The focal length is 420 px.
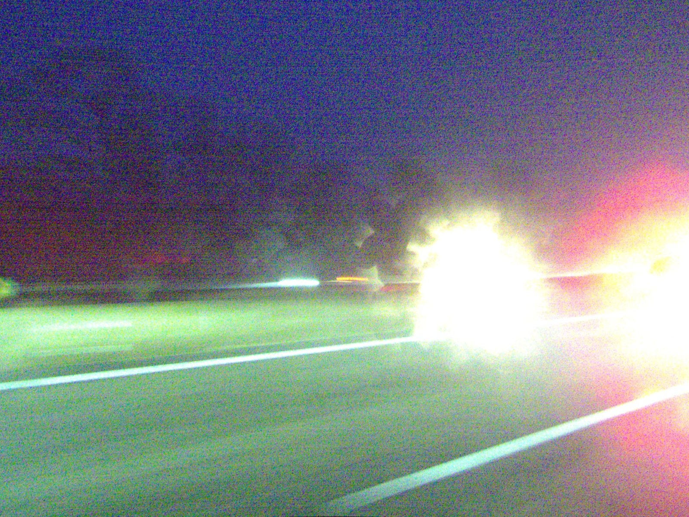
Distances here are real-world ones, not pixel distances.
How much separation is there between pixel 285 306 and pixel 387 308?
2333 mm

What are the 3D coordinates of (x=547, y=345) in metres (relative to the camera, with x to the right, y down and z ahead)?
(3.33, 1.38, 7.01)

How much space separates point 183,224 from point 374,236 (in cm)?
4006

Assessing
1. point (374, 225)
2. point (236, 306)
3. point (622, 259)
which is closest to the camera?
point (236, 306)

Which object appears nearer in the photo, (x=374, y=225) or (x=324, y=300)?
(x=324, y=300)

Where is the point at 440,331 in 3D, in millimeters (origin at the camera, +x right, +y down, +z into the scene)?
(1916, 1403, 8516)

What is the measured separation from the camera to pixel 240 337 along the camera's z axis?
280 inches

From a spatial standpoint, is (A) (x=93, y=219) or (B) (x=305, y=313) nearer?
(B) (x=305, y=313)

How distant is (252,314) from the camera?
7451 mm

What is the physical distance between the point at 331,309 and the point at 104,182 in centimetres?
4891

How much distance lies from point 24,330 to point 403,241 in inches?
2481

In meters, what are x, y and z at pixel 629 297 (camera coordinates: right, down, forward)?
(5.92, 0.77, 8.92)

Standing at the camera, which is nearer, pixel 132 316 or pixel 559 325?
pixel 132 316

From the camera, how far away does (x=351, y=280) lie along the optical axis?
12046mm

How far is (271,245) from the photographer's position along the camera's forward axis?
58.8 metres

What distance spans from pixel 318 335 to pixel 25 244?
34914mm

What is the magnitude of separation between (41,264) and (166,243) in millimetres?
15741

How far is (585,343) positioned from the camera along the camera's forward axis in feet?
23.8

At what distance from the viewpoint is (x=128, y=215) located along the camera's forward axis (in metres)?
36.7

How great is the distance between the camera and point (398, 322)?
29.6ft

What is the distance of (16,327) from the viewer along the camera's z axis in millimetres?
5632

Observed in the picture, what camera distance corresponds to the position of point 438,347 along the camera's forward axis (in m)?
6.88

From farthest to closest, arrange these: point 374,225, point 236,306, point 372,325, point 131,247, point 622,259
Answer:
point 374,225, point 131,247, point 622,259, point 372,325, point 236,306
